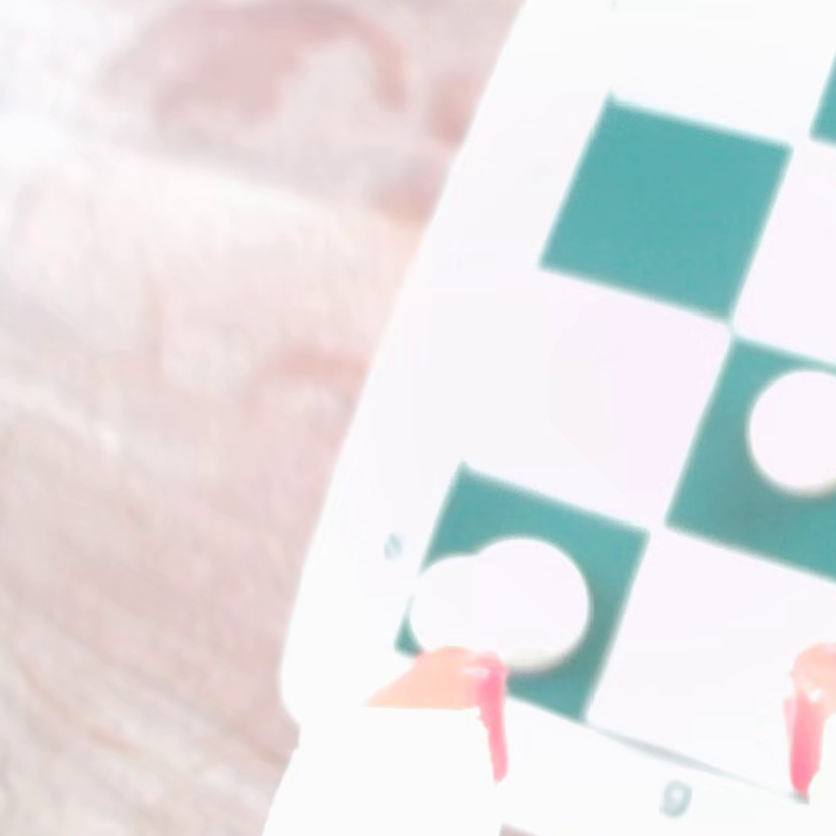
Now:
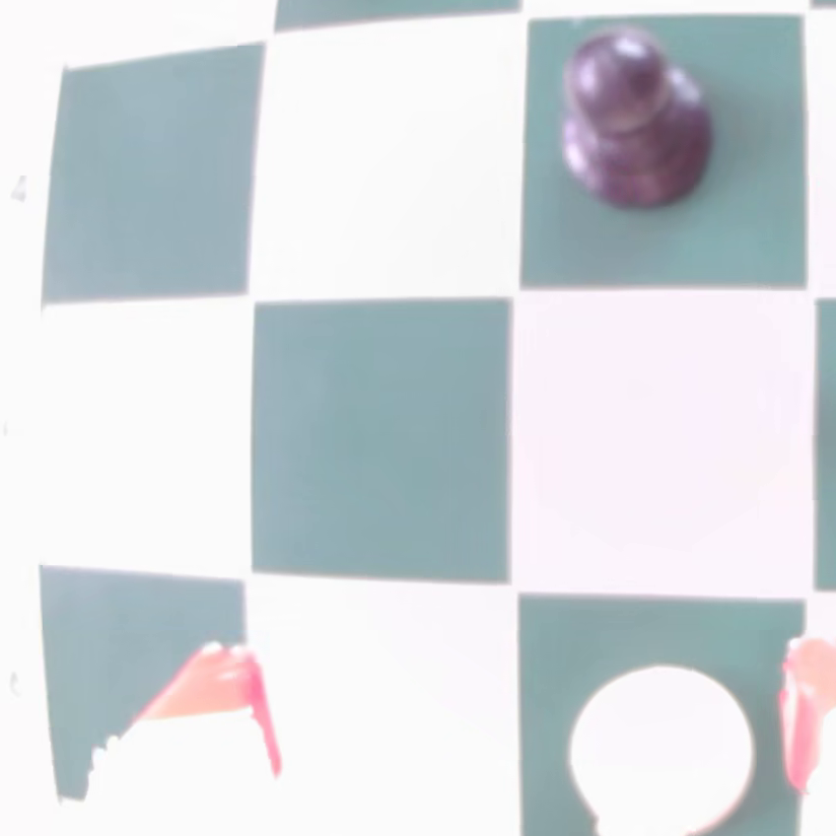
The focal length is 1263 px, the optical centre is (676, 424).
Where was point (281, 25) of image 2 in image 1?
out of view
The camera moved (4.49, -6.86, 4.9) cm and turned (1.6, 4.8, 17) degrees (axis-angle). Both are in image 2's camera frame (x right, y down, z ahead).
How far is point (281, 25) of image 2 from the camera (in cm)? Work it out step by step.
In image 1: out of view, so can't triangulate
Depth ≈ 16.2 cm
